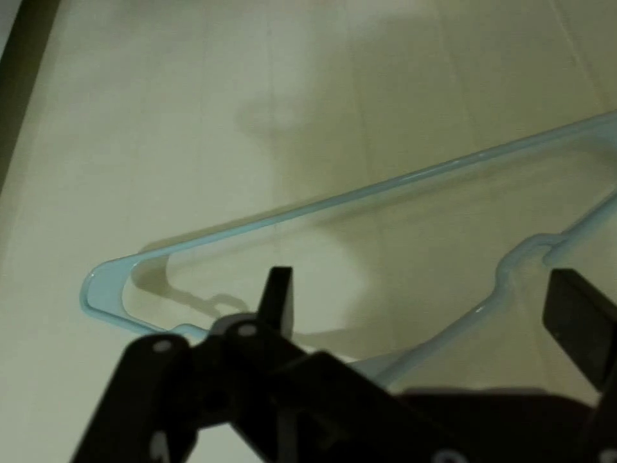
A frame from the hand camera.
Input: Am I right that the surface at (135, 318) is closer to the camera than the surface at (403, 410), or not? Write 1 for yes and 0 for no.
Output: 0
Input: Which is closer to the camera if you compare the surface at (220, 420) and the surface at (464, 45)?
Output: The surface at (220, 420)
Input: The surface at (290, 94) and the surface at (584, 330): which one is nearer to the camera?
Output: The surface at (584, 330)
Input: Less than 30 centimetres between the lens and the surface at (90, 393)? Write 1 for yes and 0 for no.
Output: 0
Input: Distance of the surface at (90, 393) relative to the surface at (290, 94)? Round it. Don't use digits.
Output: Thirty-two centimetres
